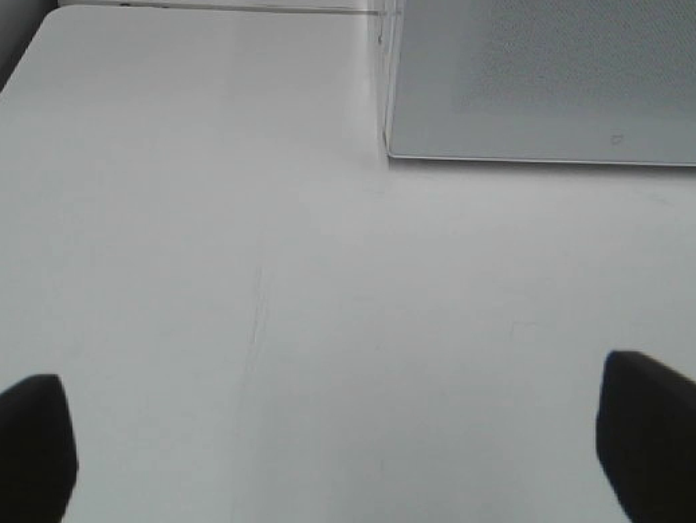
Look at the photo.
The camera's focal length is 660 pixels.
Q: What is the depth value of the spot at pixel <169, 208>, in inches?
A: Its depth is about 19.8 inches.
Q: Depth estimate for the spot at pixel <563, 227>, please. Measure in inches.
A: It's 19.4 inches away.
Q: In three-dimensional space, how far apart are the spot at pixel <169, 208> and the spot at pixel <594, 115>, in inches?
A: It comes to 12.8 inches.
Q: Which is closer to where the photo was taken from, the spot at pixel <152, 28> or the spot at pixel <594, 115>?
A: The spot at pixel <594, 115> is nearer.
